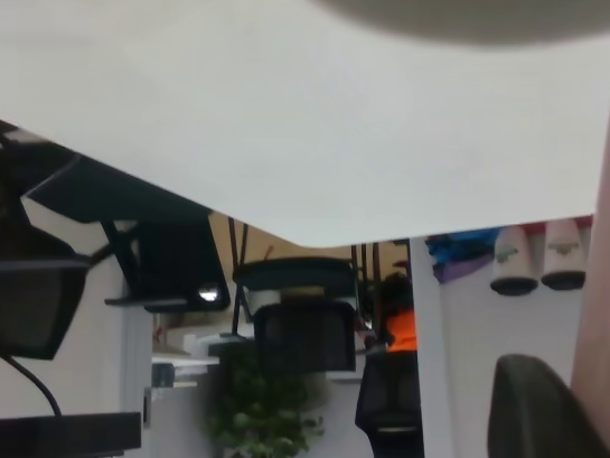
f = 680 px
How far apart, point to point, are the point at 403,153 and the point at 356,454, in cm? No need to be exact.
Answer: 331 cm
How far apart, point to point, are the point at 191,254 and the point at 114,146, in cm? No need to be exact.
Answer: 132 cm
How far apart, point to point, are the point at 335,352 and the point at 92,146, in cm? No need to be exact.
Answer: 216 cm
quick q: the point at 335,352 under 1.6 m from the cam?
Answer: Nope
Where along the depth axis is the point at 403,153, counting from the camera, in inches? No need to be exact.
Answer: 15 in
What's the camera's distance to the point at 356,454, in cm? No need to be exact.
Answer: 347 cm
